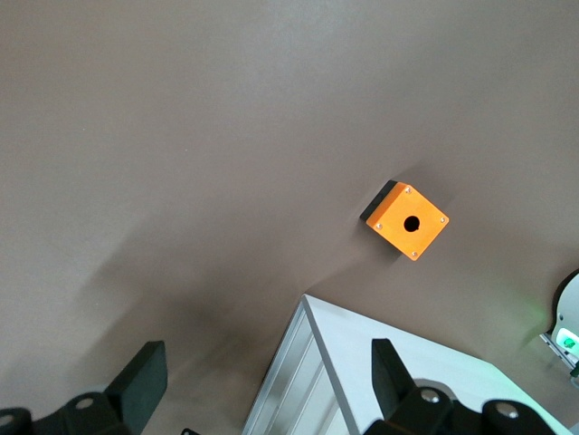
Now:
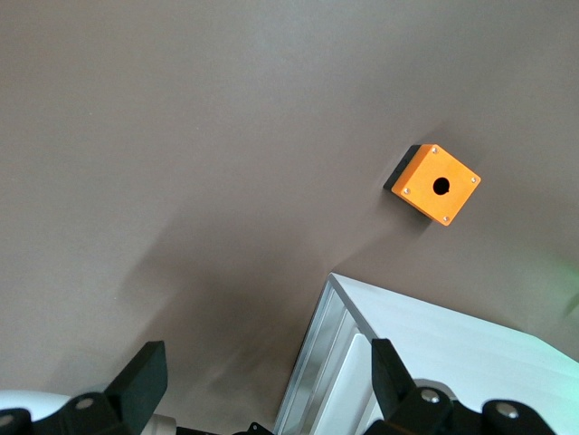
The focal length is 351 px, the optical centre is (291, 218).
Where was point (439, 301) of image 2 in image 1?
[405, 326]
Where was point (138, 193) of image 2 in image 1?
[125, 207]
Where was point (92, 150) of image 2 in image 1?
[83, 164]
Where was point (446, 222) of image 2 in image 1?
[414, 257]
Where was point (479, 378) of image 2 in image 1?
hidden
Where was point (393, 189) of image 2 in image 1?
[368, 222]
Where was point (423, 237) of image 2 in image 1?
[394, 267]
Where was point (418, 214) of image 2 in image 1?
[389, 246]
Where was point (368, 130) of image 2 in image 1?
[349, 164]
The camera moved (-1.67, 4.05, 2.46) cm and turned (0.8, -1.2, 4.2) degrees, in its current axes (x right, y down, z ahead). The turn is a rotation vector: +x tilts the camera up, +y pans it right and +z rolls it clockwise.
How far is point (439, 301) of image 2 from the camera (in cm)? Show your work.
Same point in image 1: (405, 326)
Lens distortion: small
With the camera's turn undone = (405, 326) rotated by (-0.8, 1.2, -4.2) degrees = (422, 323)
Parallax in y = 323 − 301 = 22 px
Pixels from centre = 323 − 218 = 105 px
Depth = (focal length × move down − pixels from centre × move ahead) ÷ parallax = (351 × 4.05 − 105 × 2.46) ÷ 22 = (1421.55 − 258.3) ÷ 22 = 1163.25 ÷ 22 = 52.9 cm
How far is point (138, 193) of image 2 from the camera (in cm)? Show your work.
Same point in image 1: (125, 207)
Lens distortion: small
With the camera's turn undone = (125, 207) rotated by (-0.8, 1.2, -4.2) degrees = (134, 224)
Parallax in y = 224 − 193 = 31 px
Pixels from centre = 224 − 218 = 6 px
Depth = (focal length × move down − pixels from centre × move ahead) ÷ parallax = (351 × 4.05 − 6 × 2.46) ÷ 31 = (1421.55 − 14.76) ÷ 31 = 1406.79 ÷ 31 = 45.4 cm
